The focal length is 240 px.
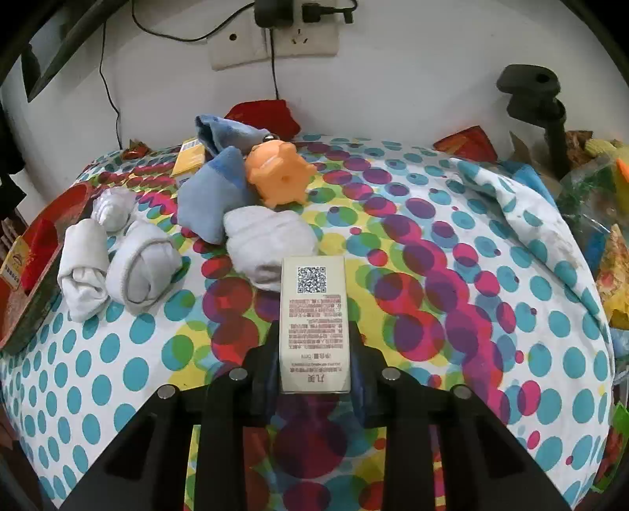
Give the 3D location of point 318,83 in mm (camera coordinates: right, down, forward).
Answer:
(6, -226, 238)

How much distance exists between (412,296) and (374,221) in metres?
0.070

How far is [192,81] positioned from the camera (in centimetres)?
24.6

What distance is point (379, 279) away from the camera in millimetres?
150

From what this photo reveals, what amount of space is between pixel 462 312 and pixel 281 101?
0.986ft

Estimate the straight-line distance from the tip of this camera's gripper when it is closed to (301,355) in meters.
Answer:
0.036

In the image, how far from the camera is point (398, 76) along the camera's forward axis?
0.207 meters

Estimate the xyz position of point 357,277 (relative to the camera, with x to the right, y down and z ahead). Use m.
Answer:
(0.028, 0.007, 0.152)

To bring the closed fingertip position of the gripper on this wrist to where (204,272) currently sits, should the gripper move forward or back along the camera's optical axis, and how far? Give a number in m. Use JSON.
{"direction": "forward", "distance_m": 0.033}

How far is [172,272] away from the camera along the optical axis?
0.147 metres

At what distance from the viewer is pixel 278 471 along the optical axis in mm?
85

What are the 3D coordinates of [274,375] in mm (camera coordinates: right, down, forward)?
(-15, 42, 85)

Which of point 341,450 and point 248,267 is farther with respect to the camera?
point 248,267

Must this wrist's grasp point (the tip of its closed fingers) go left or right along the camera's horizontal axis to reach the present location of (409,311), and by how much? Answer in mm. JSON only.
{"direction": "right", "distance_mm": 56}

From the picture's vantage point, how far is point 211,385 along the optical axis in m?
0.071

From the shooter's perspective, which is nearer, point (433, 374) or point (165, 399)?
point (165, 399)

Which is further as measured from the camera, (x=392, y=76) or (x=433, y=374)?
(x=392, y=76)

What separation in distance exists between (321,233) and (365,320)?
75 millimetres

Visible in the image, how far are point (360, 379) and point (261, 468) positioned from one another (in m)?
0.072

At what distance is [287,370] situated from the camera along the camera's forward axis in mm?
92

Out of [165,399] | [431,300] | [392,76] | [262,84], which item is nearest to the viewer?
[165,399]

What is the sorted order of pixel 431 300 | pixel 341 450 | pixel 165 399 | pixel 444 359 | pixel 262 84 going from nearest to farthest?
pixel 165 399, pixel 341 450, pixel 444 359, pixel 431 300, pixel 262 84

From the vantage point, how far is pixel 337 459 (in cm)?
8.8

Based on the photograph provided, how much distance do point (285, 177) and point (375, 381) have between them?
0.149 m

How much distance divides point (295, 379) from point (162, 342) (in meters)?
0.098

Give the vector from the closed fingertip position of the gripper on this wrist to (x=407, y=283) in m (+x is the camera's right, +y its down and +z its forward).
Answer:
(0.059, -0.026, 0.017)

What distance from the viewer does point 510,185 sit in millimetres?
153
